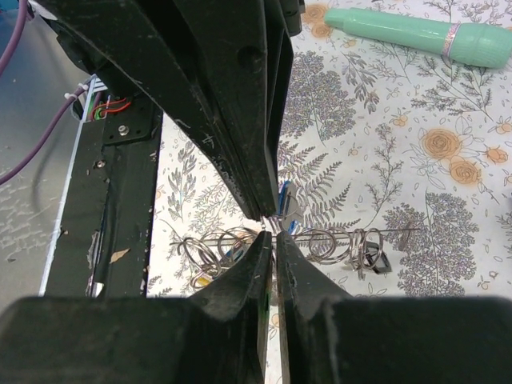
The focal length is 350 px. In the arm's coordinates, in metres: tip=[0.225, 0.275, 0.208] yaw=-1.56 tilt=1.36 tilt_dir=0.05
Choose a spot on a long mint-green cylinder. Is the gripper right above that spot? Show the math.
Long mint-green cylinder: pixel (482, 44)
Where the gripper would land: (315, 313)
Gap right in the image ≈ 0.206 m
Gap up in the image ≈ 0.272 m
Image right, in the arm's axes = (cos(yaw), sin(yaw)) = (cos(-1.56), sin(-1.56)) = (0.011, -1.000)
Image up, in the arm's axes = (-sin(yaw), cos(yaw)) = (1.000, 0.011)
Move = gap right × image right + gap up × image up = 0.206 × (0.011, -1.000) + 0.272 × (1.000, 0.011) = (0.274, -0.203) m
Target = tip + move = (0.225, 0.275) + (0.274, -0.203) = (0.499, 0.072) m
Length of the move = √(0.274² + (-0.203)²) = 0.341 m
Lined up (within 0.02 m)? 0.341 ≥ 0.02, so no
